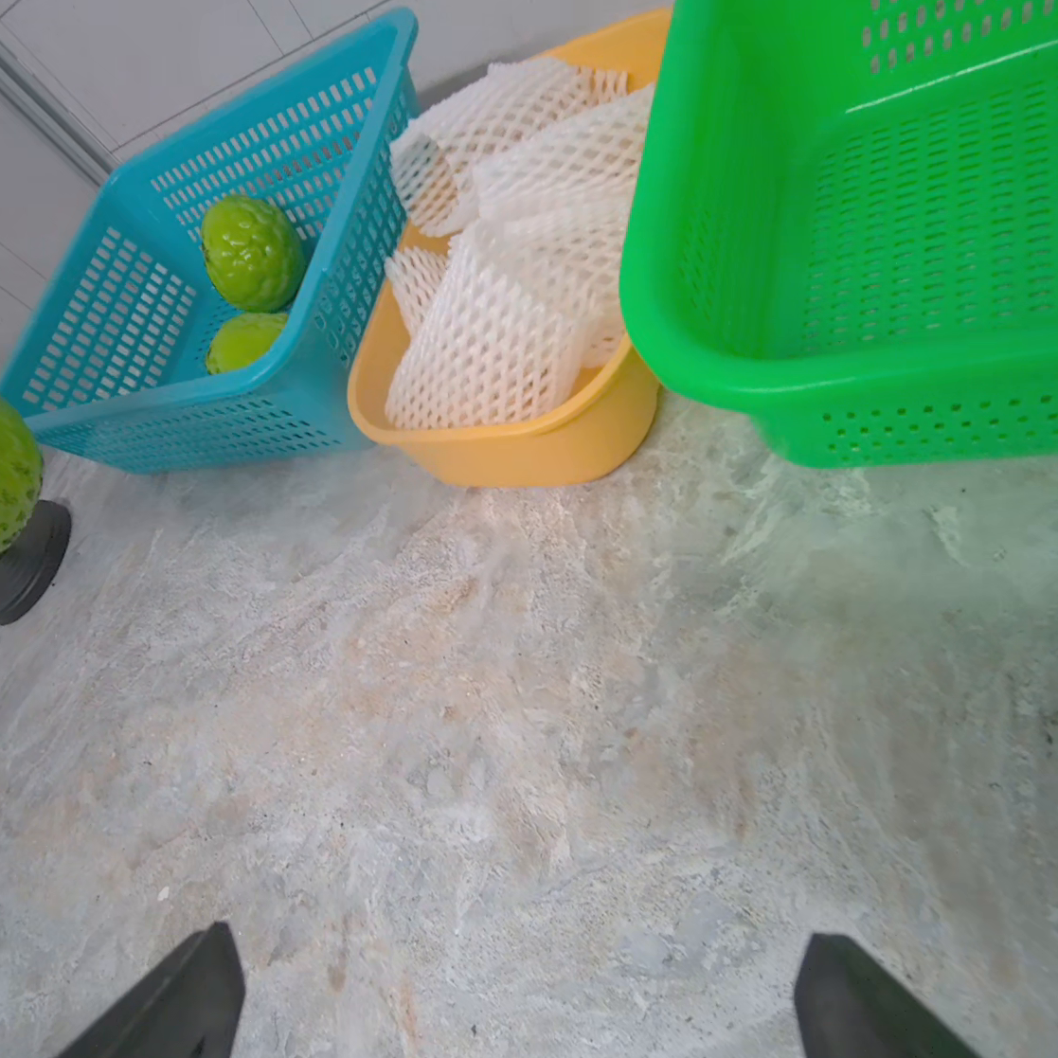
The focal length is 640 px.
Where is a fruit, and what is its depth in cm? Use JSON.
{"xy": [255, 261], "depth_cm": 48.8}
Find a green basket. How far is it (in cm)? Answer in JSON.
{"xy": [1000, 225], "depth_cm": 27.1}
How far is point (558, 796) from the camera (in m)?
0.279
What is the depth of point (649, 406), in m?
0.302
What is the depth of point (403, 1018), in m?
0.275
